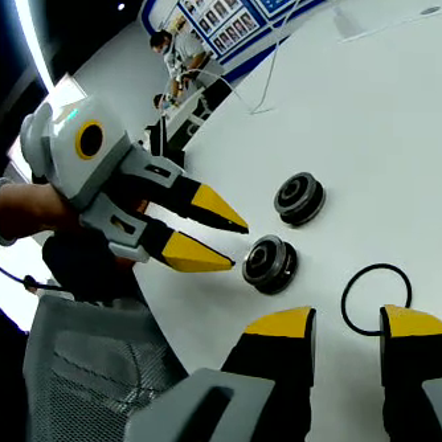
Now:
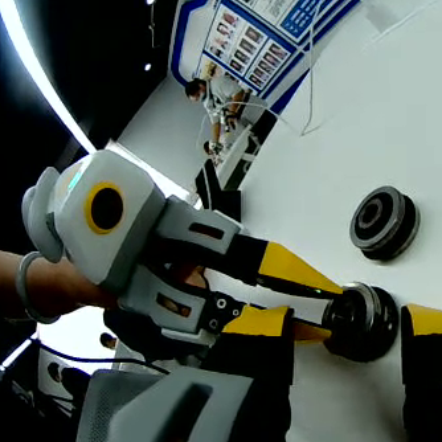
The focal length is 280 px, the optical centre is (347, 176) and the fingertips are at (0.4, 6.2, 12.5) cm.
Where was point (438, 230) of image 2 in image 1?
[338, 211]
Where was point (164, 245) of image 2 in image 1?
[124, 178]
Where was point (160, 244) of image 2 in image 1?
[121, 177]
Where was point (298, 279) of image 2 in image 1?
[218, 212]
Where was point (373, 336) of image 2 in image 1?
[276, 277]
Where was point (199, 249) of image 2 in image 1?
[150, 183]
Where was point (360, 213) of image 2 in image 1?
[284, 188]
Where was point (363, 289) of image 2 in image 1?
[277, 242]
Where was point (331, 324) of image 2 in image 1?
[249, 262]
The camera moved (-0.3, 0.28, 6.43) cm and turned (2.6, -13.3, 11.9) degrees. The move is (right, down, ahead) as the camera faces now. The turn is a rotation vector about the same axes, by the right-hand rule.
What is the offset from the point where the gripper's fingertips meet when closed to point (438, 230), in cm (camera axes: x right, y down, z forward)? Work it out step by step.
Same point in image 1: (338, 211)
Lens distortion: too large to triangulate
Depth ~ 14.2 cm
Right of the camera ~ 4.8 cm
Down from the camera ~ 2.9 cm
From the fingertips = (right, down, depth) - fingertips = (4.8, 2.9, 14.2) - (0.4, 6.2, 12.5) = (4.4, -3.3, 1.7) cm
Would closing now pinch that exact spot? no
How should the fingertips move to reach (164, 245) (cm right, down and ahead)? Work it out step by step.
Same point in image 1: (124, 178)
Lens distortion: too large to triangulate
Depth ~ 14.4 cm
Right of the camera ~ -11.4 cm
Down from the camera ~ 4.3 cm
From the fingertips = (right, down, depth) - fingertips = (-11.4, 4.3, 14.4) - (0.4, 6.2, 12.5) = (-11.8, -1.9, 1.9) cm
Would closing now pinch that exact spot? no
